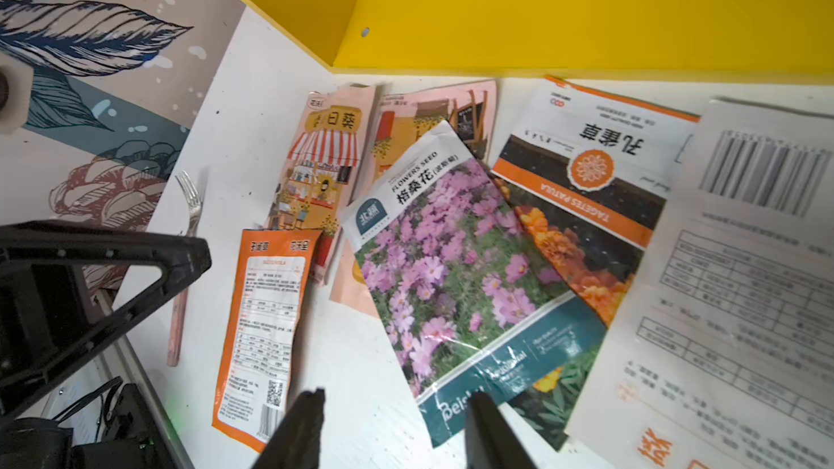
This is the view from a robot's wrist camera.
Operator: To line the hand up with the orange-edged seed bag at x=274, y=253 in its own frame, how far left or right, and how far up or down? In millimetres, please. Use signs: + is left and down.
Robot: 110, 123
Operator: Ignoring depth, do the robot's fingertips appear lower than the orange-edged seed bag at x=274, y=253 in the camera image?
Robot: yes
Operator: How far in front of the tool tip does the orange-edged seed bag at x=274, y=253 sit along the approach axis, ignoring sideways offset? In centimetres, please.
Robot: 23.6
